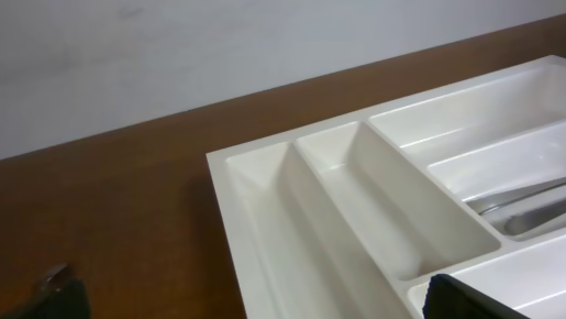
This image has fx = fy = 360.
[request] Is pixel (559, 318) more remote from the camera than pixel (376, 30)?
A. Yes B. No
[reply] B. No
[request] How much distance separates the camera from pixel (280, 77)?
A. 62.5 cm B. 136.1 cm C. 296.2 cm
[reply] A. 62.5 cm
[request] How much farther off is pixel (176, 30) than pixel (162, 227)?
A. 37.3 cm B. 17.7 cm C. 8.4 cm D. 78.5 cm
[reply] B. 17.7 cm
